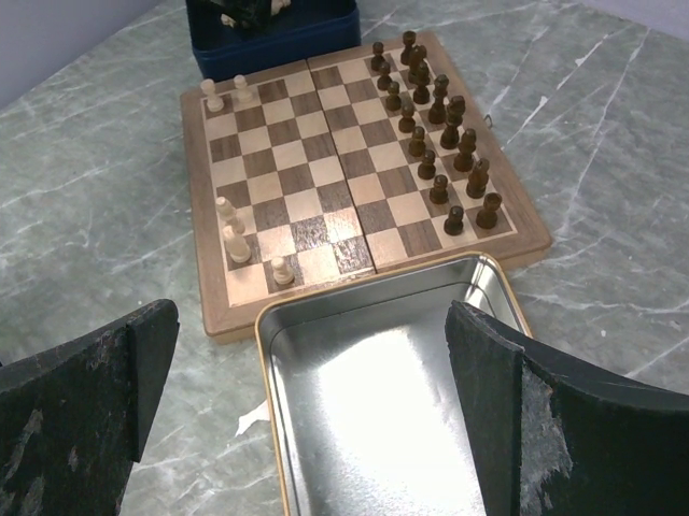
Measured from the camera, the farther of point <50, 307> and point <675, 363> is point <50, 307>.
The Euclidean distance from point <207, 496> to point <50, 307> measures 22.7 cm.
The depth at point <1, 269> is 43.8 cm.
Point <1, 269> and point <199, 401> sit about 25.3 cm from each other.
The difference in camera distance, point <437, 90> minus point <199, 401>, is 5.8 cm.
From the look of it, point <623, 102> is 47.6 cm from the camera.
